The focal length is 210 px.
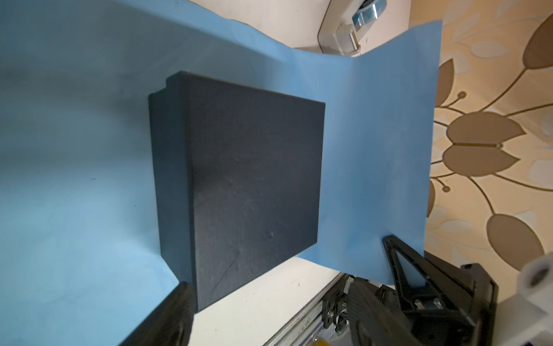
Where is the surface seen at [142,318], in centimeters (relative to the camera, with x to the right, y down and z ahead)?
(-11.5, 11.6, 17.1)

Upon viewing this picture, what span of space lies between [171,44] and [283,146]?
0.382 ft

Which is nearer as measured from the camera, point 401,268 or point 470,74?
point 401,268

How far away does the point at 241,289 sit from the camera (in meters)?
0.25

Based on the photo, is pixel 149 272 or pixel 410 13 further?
pixel 410 13

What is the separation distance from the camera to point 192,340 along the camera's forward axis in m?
0.21

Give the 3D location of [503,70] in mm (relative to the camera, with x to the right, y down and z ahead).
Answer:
(523, -220, 489)

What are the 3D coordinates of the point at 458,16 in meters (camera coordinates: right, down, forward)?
(0.456, -0.365, 0.530)

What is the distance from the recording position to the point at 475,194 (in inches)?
21.47

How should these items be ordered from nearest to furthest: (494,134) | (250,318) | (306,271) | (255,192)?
(255,192)
(250,318)
(306,271)
(494,134)

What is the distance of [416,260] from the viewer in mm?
222

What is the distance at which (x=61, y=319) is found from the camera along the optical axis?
134 mm

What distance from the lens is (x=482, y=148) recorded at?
1.729ft

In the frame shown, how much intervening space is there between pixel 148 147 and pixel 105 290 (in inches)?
4.15

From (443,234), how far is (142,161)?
756 mm

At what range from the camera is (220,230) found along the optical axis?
0.13 metres

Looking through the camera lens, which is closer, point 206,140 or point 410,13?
point 206,140

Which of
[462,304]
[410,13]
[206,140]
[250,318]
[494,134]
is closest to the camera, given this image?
[206,140]

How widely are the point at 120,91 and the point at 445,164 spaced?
72.7 centimetres

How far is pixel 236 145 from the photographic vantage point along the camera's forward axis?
0.13m

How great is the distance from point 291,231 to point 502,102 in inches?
25.17

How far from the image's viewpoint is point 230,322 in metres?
0.24

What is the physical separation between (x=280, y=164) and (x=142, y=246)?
5.06 inches
